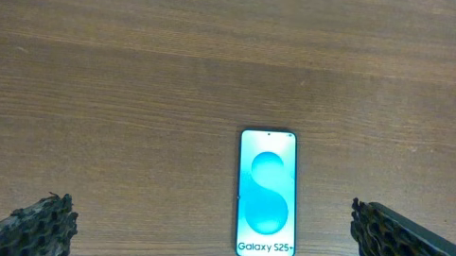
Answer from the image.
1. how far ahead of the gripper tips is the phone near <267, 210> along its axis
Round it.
0.22 m
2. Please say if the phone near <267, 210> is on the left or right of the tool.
right
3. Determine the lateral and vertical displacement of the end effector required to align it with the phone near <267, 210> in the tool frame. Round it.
right by 0.06 m; down by 0.21 m
